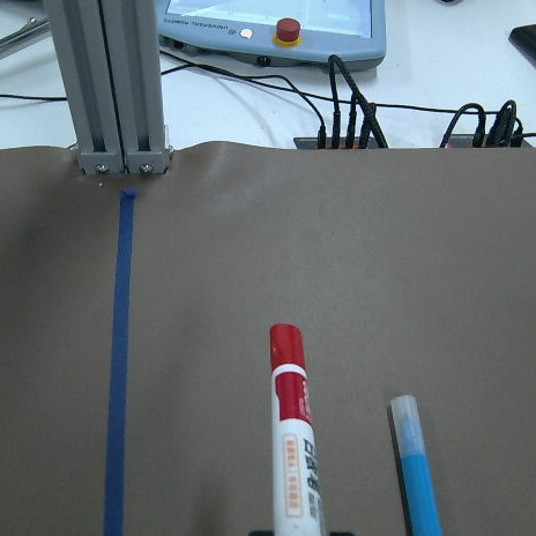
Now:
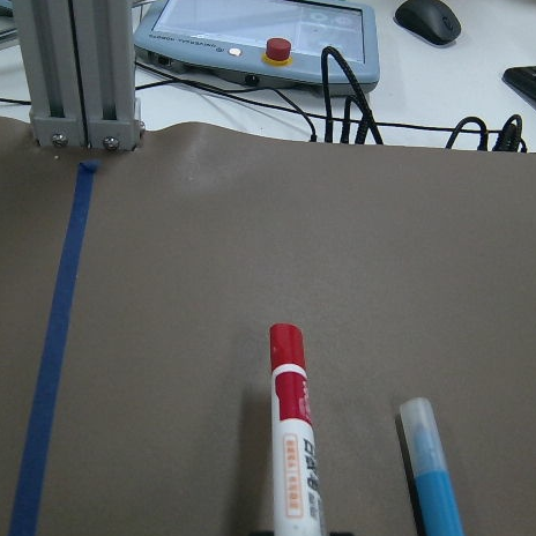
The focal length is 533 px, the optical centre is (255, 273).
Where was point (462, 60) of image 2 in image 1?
[470, 19]
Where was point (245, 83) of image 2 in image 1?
[257, 63]
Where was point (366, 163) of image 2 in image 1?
[368, 169]
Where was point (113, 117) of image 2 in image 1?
[147, 147]
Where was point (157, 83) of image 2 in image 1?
[174, 69]
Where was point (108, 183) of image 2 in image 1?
[146, 206]
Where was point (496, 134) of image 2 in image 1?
[493, 115]
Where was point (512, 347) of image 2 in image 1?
[485, 342]
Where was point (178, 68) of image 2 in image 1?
[192, 51]
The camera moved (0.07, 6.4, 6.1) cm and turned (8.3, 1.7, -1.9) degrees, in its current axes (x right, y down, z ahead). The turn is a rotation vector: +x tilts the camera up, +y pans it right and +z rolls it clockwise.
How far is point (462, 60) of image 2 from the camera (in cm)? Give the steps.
In image 1: (470, 19)
Lens distortion: small
Without the rotation = (470, 19) rotated by (-8.3, -1.7, 1.9) degrees = (447, 117)
Shift in y = 117 − 60 = 57 px
Pixels from centre = 117 − 273 = -156 px
Depth = (focal length × move down − pixels from centre × move ahead) / shift = (533 × 6.4 − (-156) × 6.1) / 57 = (3411.2 − (-951.6)) / 57 = 4362.8 / 57 = 76.5 cm
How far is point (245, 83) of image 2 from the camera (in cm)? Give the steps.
In image 1: (257, 63)
Lens distortion: small
Without the rotation = (257, 63) rotated by (-8.3, -1.7, 1.9) degrees = (247, 148)
Shift in y = 148 − 83 = 65 px
Pixels from centre = 148 − 273 = -125 px
Depth = (focal length × move down − pixels from centre × move ahead) / shift = (533 × 6.4 − (-125) × 6.1) / 65 = (3411.2 − (-762.5)) / 65 = 4173.7 / 65 = 64.2 cm
